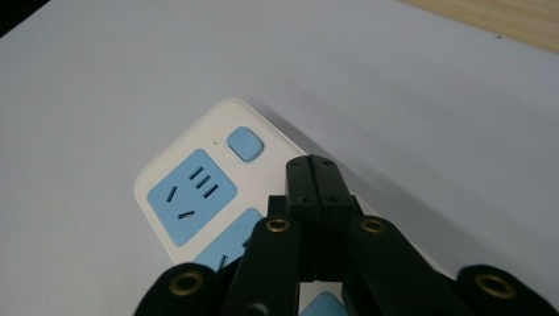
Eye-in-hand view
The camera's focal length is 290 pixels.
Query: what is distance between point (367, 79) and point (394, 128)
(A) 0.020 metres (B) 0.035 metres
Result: B
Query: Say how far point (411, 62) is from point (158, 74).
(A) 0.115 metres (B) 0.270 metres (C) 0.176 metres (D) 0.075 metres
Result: C
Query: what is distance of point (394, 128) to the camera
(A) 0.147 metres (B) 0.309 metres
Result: A
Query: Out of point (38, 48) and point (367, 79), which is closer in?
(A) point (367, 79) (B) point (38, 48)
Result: A
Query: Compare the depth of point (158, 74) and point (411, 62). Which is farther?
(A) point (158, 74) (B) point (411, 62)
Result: A
